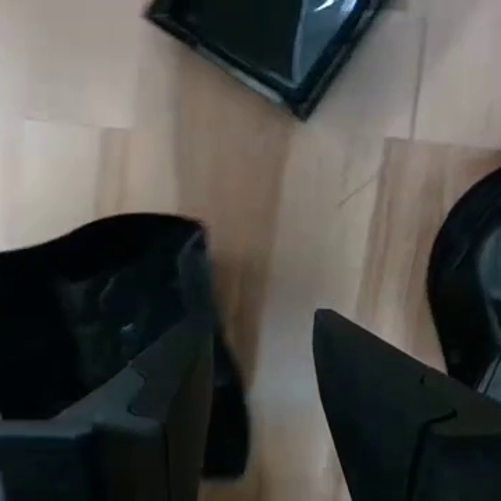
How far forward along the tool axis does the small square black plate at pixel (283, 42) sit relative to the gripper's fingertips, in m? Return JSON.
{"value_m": 0.061}
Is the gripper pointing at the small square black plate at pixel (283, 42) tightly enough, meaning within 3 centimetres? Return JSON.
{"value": false}
